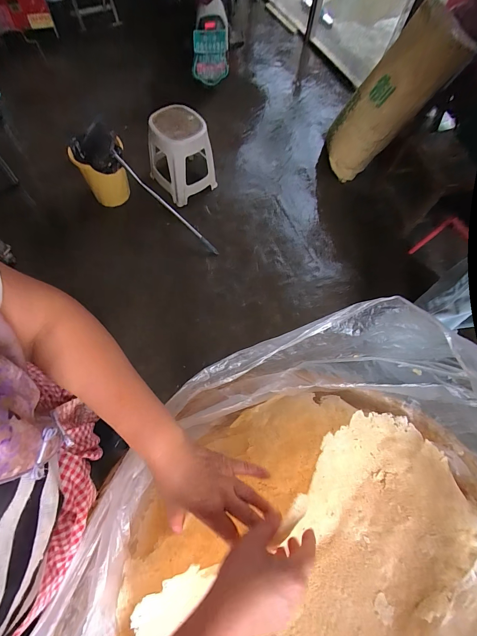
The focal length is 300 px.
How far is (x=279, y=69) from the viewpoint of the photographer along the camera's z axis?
6.771 feet

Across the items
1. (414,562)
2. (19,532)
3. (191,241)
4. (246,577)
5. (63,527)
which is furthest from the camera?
(191,241)

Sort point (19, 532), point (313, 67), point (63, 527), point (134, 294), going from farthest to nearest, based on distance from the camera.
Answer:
point (313, 67)
point (134, 294)
point (63, 527)
point (19, 532)

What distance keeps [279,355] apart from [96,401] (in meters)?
0.274

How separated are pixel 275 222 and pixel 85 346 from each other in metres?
1.474

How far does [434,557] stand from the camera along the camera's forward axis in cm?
43.2

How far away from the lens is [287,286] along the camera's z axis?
1.489 meters

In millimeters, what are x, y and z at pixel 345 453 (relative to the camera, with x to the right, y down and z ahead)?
(151, 195, 419)

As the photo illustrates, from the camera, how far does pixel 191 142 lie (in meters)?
1.414

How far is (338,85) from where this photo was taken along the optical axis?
1933 mm

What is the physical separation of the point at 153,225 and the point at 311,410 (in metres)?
1.608

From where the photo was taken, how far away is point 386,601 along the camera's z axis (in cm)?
41.2

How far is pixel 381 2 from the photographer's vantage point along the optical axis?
2.044 meters

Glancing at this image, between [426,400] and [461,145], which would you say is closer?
[426,400]

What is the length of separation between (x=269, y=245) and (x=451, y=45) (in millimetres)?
972

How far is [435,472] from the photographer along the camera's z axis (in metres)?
0.471

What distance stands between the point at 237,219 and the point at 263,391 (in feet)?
4.471

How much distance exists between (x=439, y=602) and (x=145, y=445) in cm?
47.6

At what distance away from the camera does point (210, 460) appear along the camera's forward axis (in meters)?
0.332

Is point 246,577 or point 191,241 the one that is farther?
point 191,241

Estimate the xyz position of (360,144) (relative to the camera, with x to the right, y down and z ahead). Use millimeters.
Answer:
(603, -852, 1560)

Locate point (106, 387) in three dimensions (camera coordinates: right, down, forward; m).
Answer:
(-0.142, 0.075, 0.309)

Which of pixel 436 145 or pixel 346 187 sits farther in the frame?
pixel 346 187
